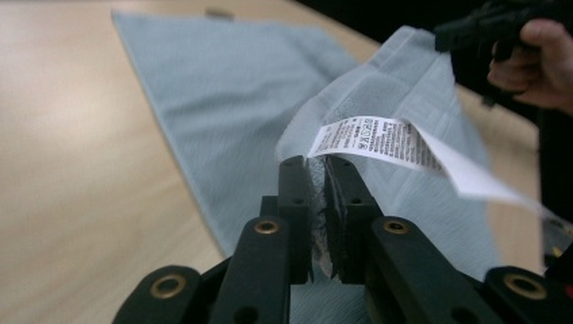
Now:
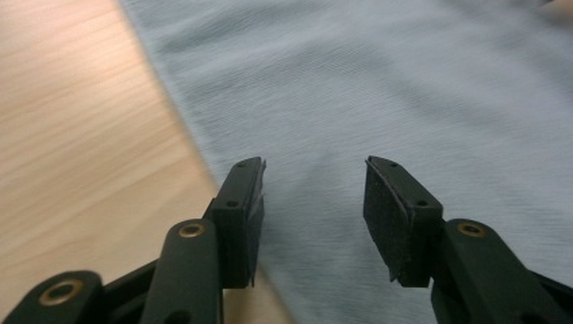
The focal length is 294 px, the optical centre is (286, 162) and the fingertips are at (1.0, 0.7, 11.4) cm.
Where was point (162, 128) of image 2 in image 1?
[164, 163]
